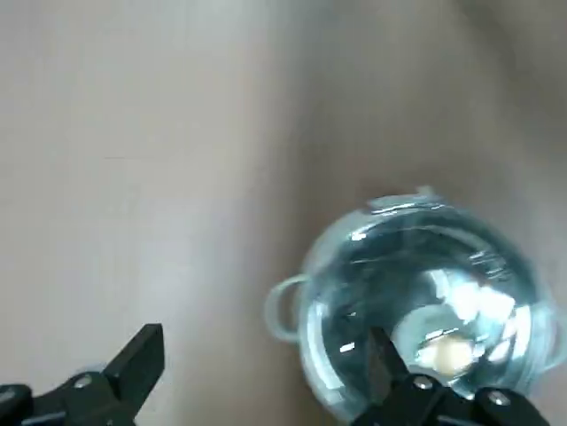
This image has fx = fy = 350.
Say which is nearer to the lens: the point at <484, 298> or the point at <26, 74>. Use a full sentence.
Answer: Comparing the point at <484, 298> with the point at <26, 74>, the nearer to the camera is the point at <484, 298>.
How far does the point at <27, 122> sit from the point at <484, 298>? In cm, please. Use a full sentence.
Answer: A straight line from the point at <484, 298> to the point at <27, 122> would be 62.9 centimetres long.
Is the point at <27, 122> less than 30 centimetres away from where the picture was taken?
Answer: No.
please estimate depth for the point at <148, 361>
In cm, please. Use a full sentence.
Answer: The point at <148, 361> sits 12.4 centimetres from the camera.
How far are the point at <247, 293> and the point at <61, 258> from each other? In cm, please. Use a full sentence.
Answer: A string stretched from the point at <247, 293> to the point at <61, 258> would measure 27.9 centimetres.
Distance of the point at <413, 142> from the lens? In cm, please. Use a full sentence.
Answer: The camera is separated from the point at <413, 142> by 46.2 centimetres.
